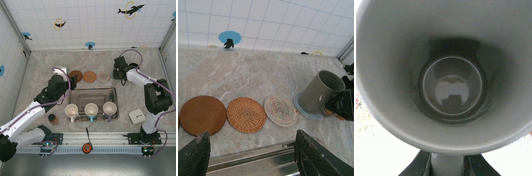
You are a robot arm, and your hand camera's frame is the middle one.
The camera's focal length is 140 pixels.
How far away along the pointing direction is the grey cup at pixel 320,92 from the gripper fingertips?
26.2 centimeters
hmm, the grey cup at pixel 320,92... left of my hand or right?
Right
